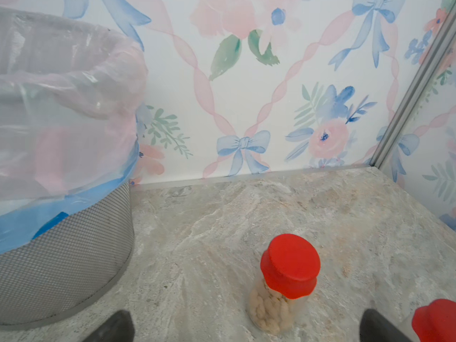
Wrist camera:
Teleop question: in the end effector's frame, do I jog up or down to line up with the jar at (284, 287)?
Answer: down
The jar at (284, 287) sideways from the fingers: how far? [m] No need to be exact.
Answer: right by 0.04
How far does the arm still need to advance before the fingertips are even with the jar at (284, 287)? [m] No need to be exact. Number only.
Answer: 0.13
